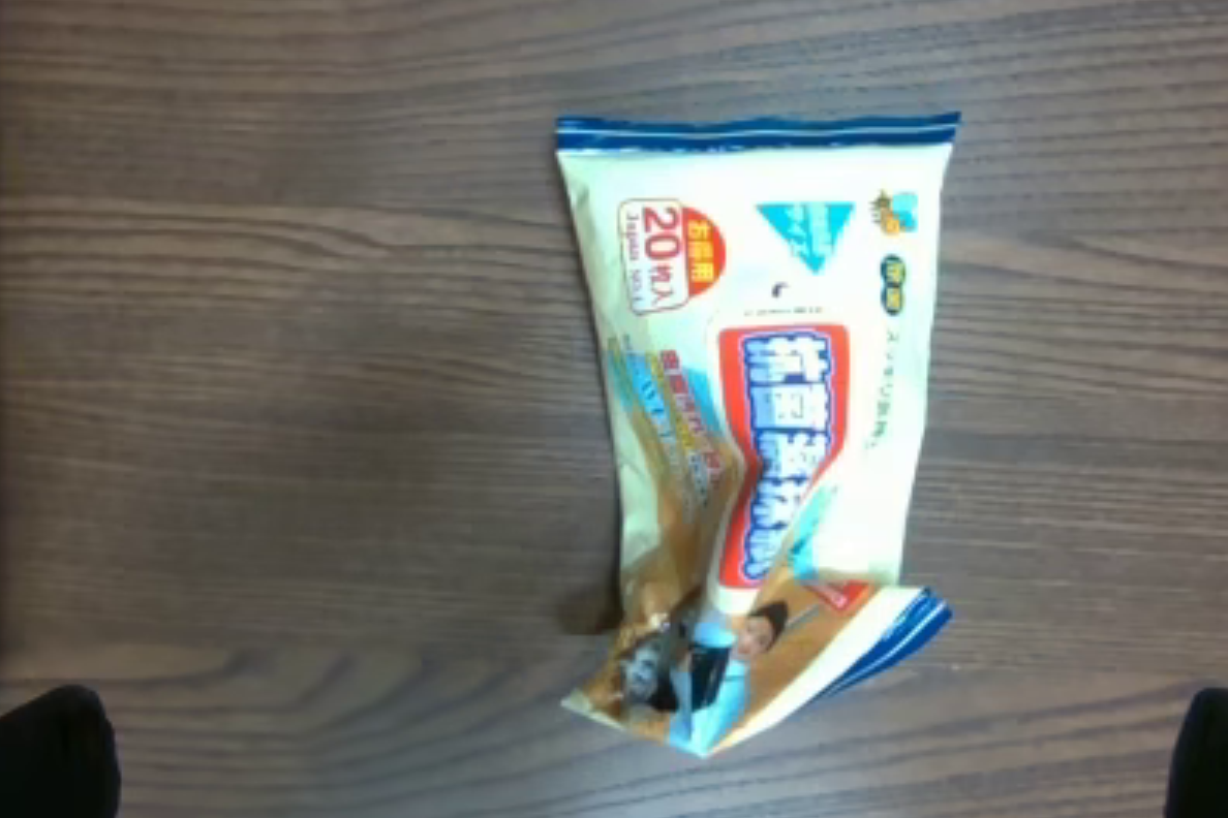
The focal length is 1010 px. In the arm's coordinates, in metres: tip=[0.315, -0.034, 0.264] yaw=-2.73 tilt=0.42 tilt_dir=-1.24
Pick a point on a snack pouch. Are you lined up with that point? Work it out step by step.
Snack pouch: pixel (755, 221)
Where the gripper would land: (592, 456)
Offset right in the picture ≈ 0.052 m
Offset up in the picture ≈ 0.080 m
Picture right, in the arm's axes = (cos(yaw), sin(yaw)) = (cos(-2.73), sin(-2.73)) = (-0.916, -0.400)
Picture up, in the arm's axes = (-sin(yaw), cos(yaw)) = (0.400, -0.916)
Move = offset right · picture right + offset up · picture up = 0.052 · (-0.916, -0.400) + 0.080 · (0.400, -0.916) = (-0.016, -0.094) m
Goal = tip + move = (0.315, -0.034) + (-0.016, -0.094) = (0.299, -0.128) m
Length of the move = √((-0.016)² + (-0.094)²) = 0.095 m
Lined up (within 0.02 m)? 0.095 ≥ 0.02, so no
